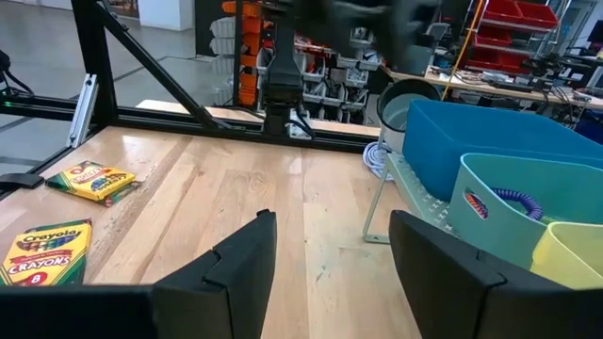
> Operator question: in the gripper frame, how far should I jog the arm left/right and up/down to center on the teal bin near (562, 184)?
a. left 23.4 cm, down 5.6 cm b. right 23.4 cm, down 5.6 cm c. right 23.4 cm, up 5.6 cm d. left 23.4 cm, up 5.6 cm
b
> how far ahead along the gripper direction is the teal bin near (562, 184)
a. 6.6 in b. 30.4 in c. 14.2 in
a
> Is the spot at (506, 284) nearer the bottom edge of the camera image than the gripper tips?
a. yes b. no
a
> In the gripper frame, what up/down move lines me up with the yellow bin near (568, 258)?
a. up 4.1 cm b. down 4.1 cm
b
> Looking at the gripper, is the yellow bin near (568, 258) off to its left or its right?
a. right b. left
a
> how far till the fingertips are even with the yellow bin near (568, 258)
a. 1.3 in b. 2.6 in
a
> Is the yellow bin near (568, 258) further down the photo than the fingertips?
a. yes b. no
a
